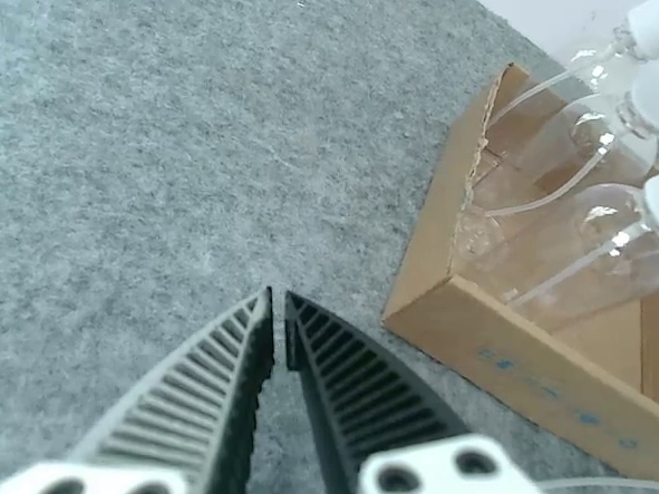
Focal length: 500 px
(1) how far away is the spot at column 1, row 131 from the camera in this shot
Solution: 182 millimetres
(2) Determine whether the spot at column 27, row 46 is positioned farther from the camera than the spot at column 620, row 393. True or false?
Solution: True
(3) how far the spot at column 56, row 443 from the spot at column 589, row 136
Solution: 217 millimetres
